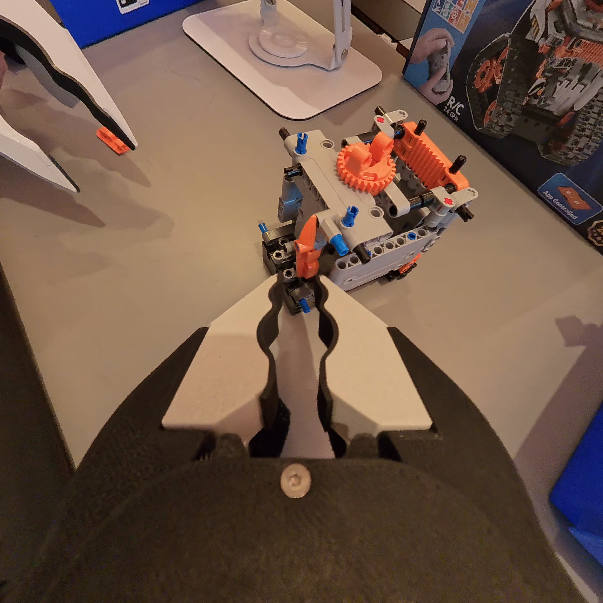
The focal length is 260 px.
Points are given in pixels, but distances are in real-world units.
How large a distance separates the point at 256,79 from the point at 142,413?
1.207 feet

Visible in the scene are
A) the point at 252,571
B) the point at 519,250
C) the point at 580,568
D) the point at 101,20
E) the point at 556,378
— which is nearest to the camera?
the point at 252,571

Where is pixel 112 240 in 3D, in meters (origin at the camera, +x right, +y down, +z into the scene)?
(-0.151, -0.049, 0.207)

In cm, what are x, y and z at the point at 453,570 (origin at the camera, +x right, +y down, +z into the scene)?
(2.3, 4.1, 4.0)

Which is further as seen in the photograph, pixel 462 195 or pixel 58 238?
pixel 58 238

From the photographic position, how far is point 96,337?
0.179 m

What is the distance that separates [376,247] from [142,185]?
21.9 cm

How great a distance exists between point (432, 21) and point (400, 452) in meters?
0.419

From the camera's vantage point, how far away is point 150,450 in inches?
2.26

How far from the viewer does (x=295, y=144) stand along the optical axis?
5.26 inches

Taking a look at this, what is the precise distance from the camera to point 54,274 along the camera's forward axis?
192 millimetres

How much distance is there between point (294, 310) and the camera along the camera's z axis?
0.190 meters

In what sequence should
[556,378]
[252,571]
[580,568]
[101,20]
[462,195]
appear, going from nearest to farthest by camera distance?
[252,571] < [462,195] < [580,568] < [556,378] < [101,20]

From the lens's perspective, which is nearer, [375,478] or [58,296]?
[375,478]

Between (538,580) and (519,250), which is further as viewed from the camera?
(519,250)

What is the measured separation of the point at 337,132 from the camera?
11.25 inches

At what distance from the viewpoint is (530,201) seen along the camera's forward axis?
0.914ft

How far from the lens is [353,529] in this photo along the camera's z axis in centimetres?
4.4

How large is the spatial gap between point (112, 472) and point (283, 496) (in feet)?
0.119

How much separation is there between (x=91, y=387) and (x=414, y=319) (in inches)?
9.25

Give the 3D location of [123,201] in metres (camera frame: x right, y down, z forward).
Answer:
(-0.153, -0.087, 0.222)

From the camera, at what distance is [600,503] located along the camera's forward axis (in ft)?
0.474

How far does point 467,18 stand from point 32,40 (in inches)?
14.05
